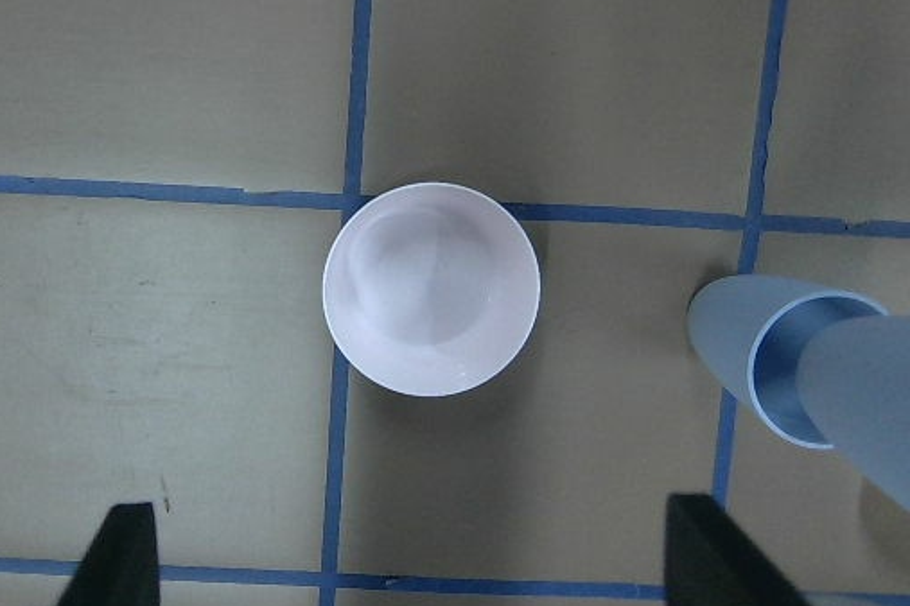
> left or right of the gripper, the pale pink bowl @ column 429, row 285?
right
> The pale pink bowl @ column 429, row 285 — how far ahead of the fingertips along the approach axis?
~338 mm
